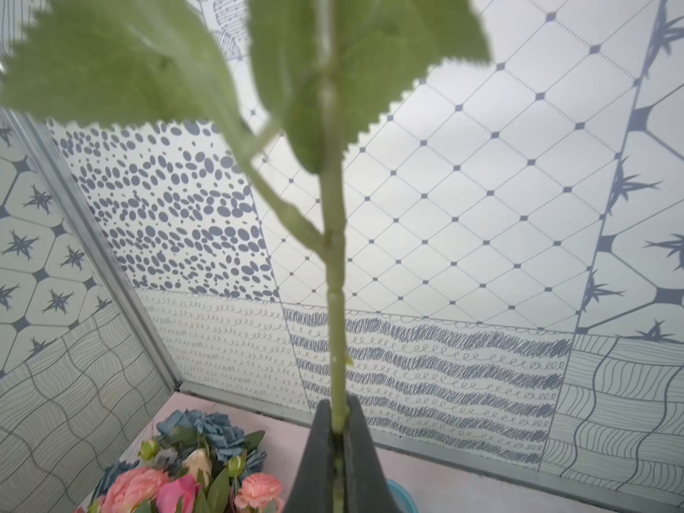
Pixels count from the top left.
### What is the distance between the camera and pixel 136,221?
51.8 cm

### which is nearer, pixel 401,437 or pixel 669,415
pixel 669,415

### How far does the camera sit from pixel 326,484?
6.3 cm

### How far away from the viewer does pixel 662,395 sit?
36.1 cm

### What distance is pixel 297,441 from the camera at?
56.2 cm

### From the camera, how far is pixel 351,210?
37.6 cm

